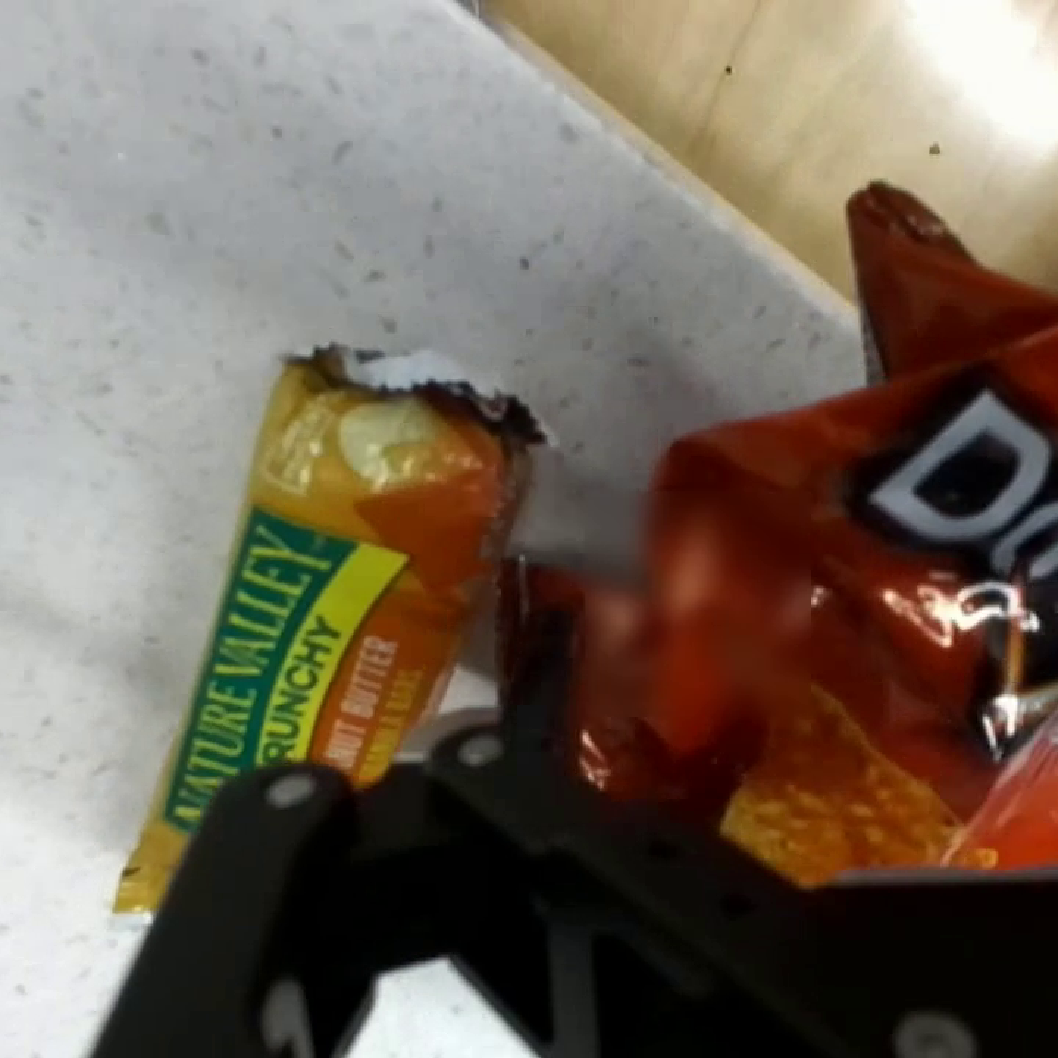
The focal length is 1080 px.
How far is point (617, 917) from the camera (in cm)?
8.9
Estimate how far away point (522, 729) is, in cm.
12.2
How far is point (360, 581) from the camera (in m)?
0.164
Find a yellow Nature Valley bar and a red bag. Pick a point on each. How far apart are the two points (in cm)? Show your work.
Yellow Nature Valley bar: pixel (387, 475), depth ≈ 15.9 cm
Red bag: pixel (923, 538), depth ≈ 13.6 cm
Gap in the image plane ≈ 7.4 cm
Depth gap = 15.9 − 13.6 = 2.3 cm
Straight-line distance = √(gap in the image plane² + depth gap²) = √(7.4² + 2.3²) = 7.7 cm
